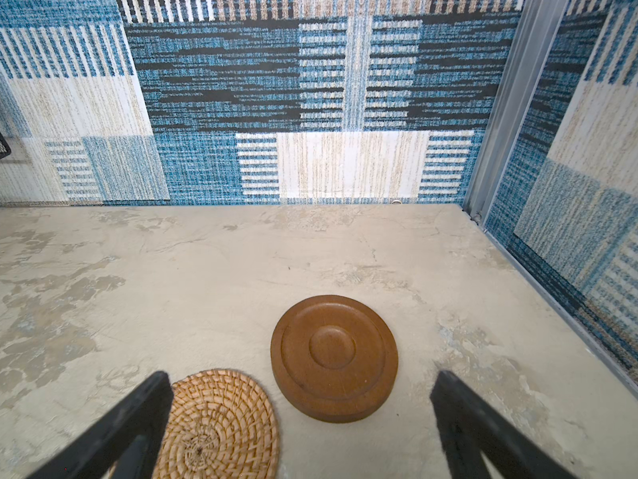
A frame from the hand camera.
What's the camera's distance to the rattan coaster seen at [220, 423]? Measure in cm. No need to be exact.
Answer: I'd estimate 19 centimetres.
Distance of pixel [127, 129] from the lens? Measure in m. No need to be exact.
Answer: About 0.43 metres.
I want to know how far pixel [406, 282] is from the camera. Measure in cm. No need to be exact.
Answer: I'd estimate 32 centimetres.
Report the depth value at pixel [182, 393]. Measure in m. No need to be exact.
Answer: I'd say 0.20 metres.
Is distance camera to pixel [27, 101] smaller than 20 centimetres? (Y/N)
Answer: N
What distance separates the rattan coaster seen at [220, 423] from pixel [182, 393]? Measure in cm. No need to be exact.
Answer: I'd say 4 centimetres.
